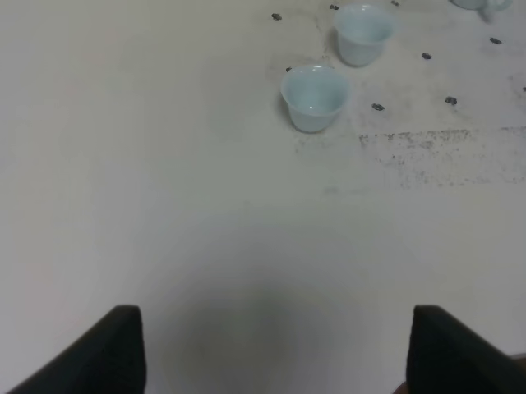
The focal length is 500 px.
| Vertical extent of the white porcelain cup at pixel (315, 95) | 4.0 centimetres |
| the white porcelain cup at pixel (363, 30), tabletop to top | 3.7 centimetres |
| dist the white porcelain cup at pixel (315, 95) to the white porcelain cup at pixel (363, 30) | 9.5 centimetres |
